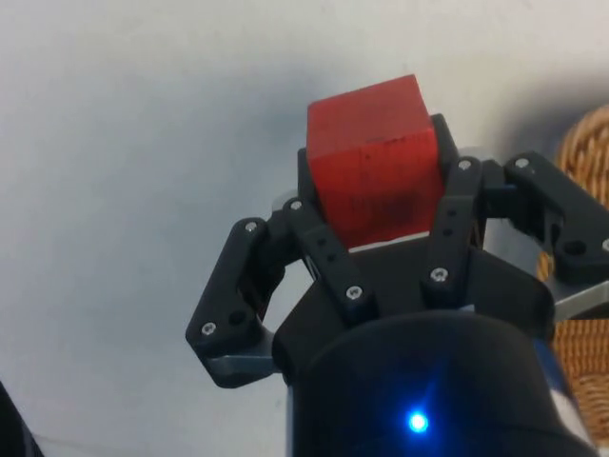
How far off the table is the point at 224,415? Relative to the table, the height of the point at 224,415 is 0.0 inches.
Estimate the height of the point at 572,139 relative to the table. Relative to the table, the height of the point at 572,139 is 2.1 inches.
